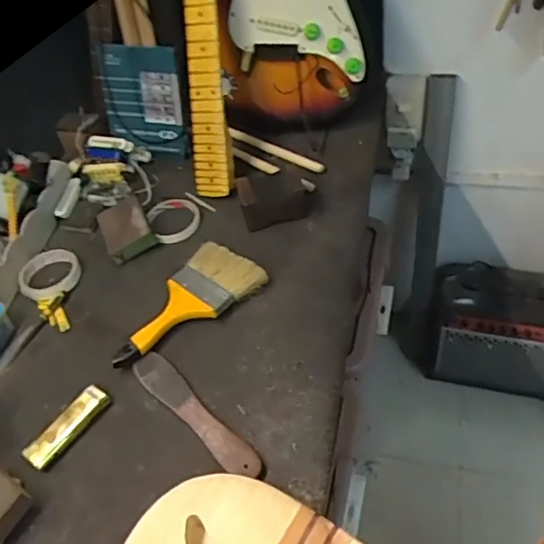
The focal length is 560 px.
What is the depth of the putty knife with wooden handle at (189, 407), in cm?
66.6
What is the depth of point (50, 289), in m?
0.823
